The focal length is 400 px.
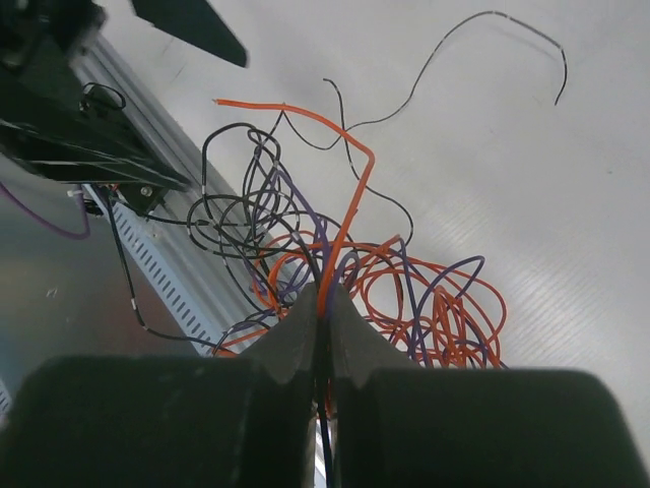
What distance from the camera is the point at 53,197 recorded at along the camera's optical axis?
1.887 feet

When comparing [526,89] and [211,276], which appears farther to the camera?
[211,276]

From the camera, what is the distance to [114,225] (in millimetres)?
528

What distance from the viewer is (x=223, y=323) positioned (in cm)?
45.9

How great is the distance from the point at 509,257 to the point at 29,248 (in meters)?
0.657

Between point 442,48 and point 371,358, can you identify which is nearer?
point 371,358

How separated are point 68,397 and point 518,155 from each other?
0.387 meters

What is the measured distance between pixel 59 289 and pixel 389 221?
48.8 cm

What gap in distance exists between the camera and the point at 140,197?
499 mm

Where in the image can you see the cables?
[406,285]

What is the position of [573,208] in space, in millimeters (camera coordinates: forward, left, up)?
(338, -210, 32)

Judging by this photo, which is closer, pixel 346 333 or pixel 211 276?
pixel 346 333

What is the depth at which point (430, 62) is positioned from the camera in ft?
1.260

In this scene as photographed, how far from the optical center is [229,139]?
0.465m

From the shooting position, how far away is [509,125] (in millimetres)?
358

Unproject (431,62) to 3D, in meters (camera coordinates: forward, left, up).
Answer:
(0.384, -0.100, 0.179)

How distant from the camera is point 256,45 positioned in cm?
45.4

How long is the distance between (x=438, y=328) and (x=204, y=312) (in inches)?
10.60
